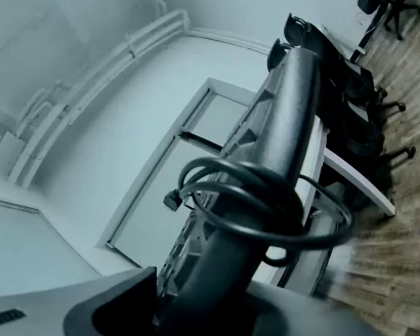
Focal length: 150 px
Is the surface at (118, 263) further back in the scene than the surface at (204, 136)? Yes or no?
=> no
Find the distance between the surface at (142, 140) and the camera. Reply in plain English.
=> Seen from the camera, the surface at (142, 140) lies at a depth of 1.41 meters.
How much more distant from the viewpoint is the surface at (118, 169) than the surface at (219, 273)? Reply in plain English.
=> The surface at (118, 169) sits deeper in the scene than the surface at (219, 273), by 1.20 meters.
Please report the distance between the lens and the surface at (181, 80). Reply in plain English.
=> The range from the camera to the surface at (181, 80) is 1.82 meters.
